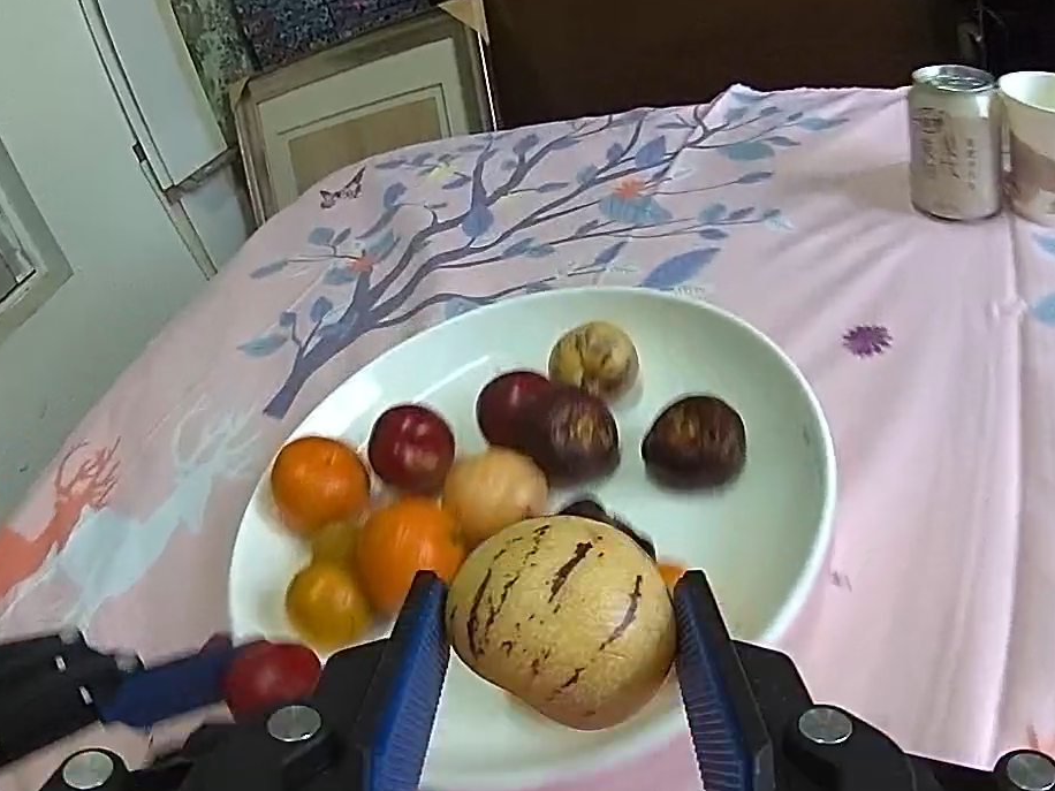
Q: In this image, is the striped yellow fruit narrower than 90 mm?
A: yes
Q: Pick the farther one: the drink can at pixel [951, 97] or the white plate.
A: the drink can
Q: From the camera's point of view, which is nearer: the paper cup or the striped yellow fruit?
A: the striped yellow fruit
